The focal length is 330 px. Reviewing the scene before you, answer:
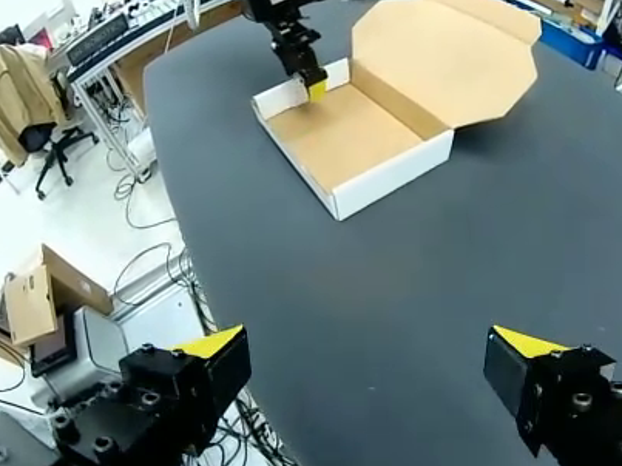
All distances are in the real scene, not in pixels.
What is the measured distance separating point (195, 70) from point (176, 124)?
0.597ft

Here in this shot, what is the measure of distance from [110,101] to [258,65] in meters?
2.41

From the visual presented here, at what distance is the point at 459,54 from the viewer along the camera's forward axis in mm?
296

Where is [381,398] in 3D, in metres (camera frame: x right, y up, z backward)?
(0.047, -0.123, -0.213)

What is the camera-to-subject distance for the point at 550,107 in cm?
33.8

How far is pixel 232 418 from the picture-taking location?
82.1 cm

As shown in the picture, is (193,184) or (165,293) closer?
(193,184)

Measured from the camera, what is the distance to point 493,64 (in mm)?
269

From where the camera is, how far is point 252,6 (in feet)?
0.85

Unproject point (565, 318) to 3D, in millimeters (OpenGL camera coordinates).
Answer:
(209, -76, -204)

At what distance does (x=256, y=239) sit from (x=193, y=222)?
0.273 ft

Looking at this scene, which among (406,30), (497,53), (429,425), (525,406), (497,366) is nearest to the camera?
(525,406)

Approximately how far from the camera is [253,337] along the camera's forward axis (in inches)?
10.23

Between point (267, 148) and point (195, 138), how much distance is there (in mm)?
126

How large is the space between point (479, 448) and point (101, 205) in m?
1.96

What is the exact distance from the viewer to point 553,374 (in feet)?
0.20

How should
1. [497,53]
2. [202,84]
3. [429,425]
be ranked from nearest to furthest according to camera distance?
[429,425] → [497,53] → [202,84]

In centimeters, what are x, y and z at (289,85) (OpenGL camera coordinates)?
(-3.4, 19.0, -39.4)

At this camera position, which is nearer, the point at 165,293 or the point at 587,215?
the point at 587,215

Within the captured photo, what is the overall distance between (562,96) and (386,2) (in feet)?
0.99

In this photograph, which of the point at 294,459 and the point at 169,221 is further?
the point at 169,221

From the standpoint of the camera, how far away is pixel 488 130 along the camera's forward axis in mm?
332

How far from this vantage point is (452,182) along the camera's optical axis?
300 millimetres
